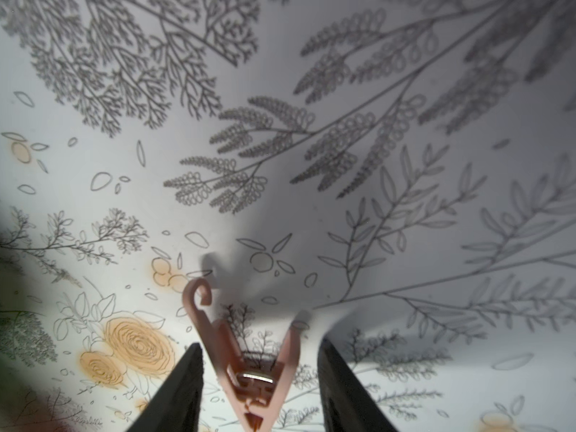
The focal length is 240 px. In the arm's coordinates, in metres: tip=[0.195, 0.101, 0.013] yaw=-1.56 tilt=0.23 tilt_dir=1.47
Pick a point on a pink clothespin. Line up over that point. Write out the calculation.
Pink clothespin: pixel (255, 390)
Where the gripper would land: (262, 343)
Offset right in the picture ≈ -0.001 m
Offset up in the picture ≈ -0.019 m
Picture right, in the arm's axes = (cos(yaw), sin(yaw)) = (cos(-1.56), sin(-1.56)) = (0.011, -1.000)
Picture up, in the arm's axes = (-sin(yaw), cos(yaw)) = (1.000, 0.011)
Move = offset right · picture right + offset up · picture up = -0.001 · (0.011, -1.000) + (-0.019) · (1.000, 0.011) = (-0.019, 0.001) m
New position = tip + move = (0.195, 0.101) + (-0.019, 0.001) = (0.176, 0.102) m
Distance to move = √((-0.019)² + 0.001²) = 0.019 m
Lined up before the move (within 0.02 m)? 0.019 < 0.02, so yes
